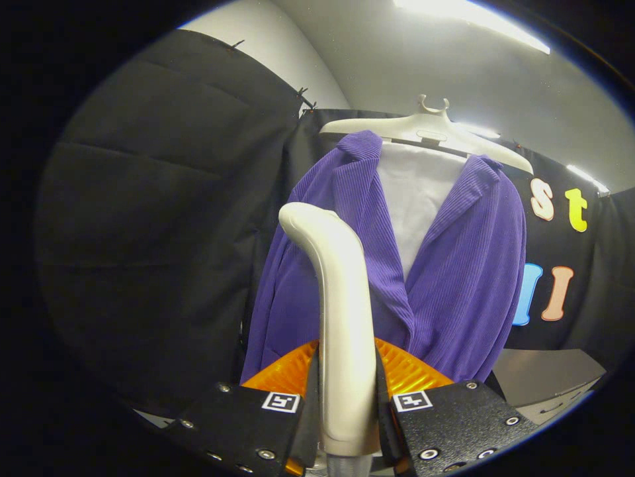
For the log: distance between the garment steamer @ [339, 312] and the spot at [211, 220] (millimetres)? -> approx. 767 mm
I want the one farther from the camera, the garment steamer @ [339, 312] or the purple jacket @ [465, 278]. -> the purple jacket
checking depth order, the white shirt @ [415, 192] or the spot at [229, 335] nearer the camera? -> the white shirt @ [415, 192]
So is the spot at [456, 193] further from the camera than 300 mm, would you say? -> no
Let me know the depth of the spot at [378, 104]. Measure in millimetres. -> approx. 2448 mm
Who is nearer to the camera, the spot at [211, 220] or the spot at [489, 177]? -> the spot at [489, 177]
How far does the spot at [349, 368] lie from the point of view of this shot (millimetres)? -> approx. 86 mm
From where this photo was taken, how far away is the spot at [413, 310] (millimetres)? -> approx. 220 mm
